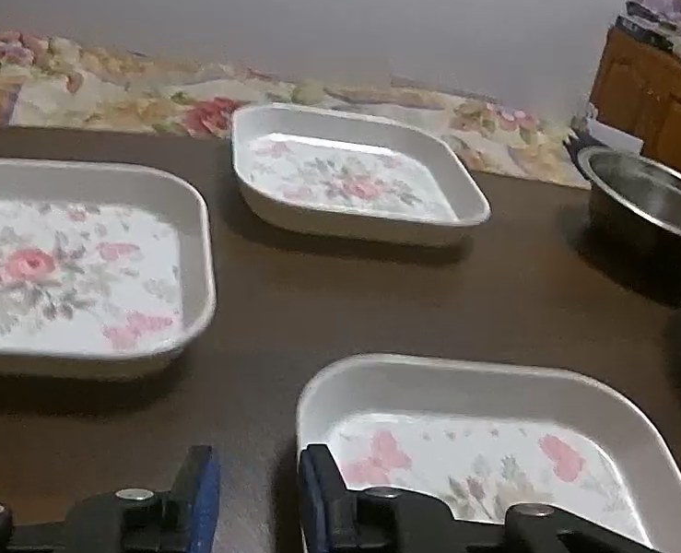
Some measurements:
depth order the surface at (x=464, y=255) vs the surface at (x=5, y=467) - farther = The surface at (x=464, y=255)
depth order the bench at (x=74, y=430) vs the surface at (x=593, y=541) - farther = The bench at (x=74, y=430)
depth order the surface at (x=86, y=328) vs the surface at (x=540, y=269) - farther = The surface at (x=540, y=269)
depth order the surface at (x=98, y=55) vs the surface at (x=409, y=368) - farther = The surface at (x=98, y=55)
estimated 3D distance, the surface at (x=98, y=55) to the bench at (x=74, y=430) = 131.1 cm
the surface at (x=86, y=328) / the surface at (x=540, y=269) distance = 25.8 cm
